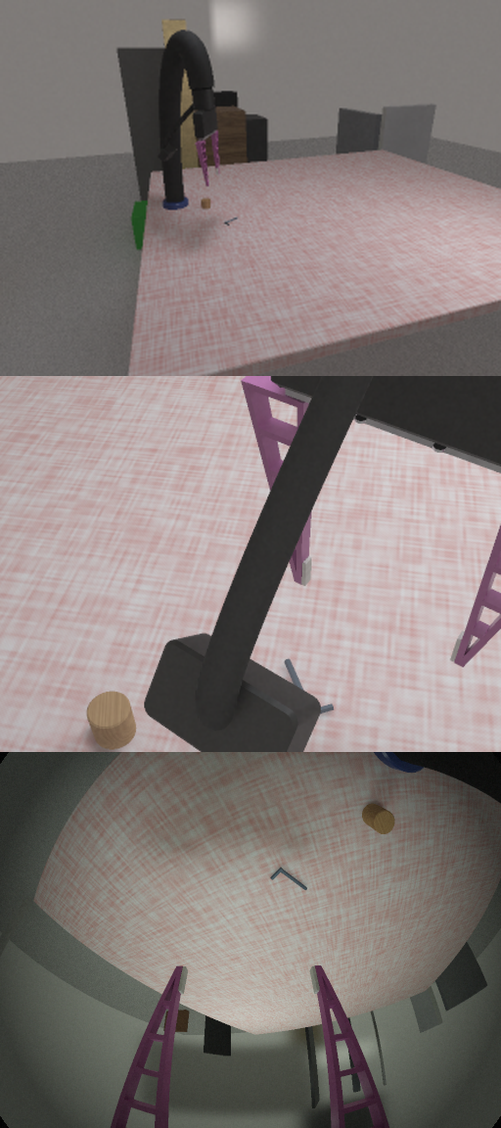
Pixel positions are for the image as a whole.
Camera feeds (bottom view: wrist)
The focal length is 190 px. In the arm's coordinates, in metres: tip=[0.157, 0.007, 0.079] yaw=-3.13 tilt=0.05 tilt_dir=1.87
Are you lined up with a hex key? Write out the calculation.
Hex key: pixel (290, 876)
Going straight down, the gripper lands at: (247, 858)
Error right in the image: about 0.058 m
Error up in the image: about -0.024 m
Image right, in the arm's axes = (cos(yaw), sin(yaw)) = (cos(-3.13), sin(-3.13)) = (-1.000, -0.012)
Image up, in the arm's axes = (-sin(yaw), cos(yaw)) = (0.012, -1.000)
Move = error right * image right + error up * image up = 0.058 * (-1.000, -0.012) + (-0.024) * (0.012, -1.000) = (-0.058, 0.023) m
New position = tip + move = (0.157, 0.007) + (-0.058, 0.023) = (0.099, 0.030) m
Distance to move = sqrt((-0.058)^2 + 0.023^2) = 0.062 m
Lined up (within 0.02 m)? 0.062 >= 0.02, so no
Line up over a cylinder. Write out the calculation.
Cylinder: pixel (378, 819)
Going straight down, the gripper lands at: (247, 858)
Error right in the image: about 0.143 m
Error up in the image: about 0.083 m
Image right, in the arm's axes = (cos(yaw), sin(yaw)) = (cos(-3.13), sin(-3.13)) = (-1.000, -0.012)
Image up, in the arm's axes = (-sin(yaw), cos(yaw)) = (0.012, -1.000)
Move = error right * image right + error up * image up = 0.143 * (-1.000, -0.012) + 0.083 * (0.012, -1.000) = (-0.142, -0.085) m
New position = tip + move = (0.157, 0.007) + (-0.142, -0.085) = (0.015, -0.078) m
Distance to move = sqrt((-0.142)^2 + (-0.085)^2) = 0.165 m
Lined up before moving (within 0.02 m)? 0.165 >= 0.02, so no
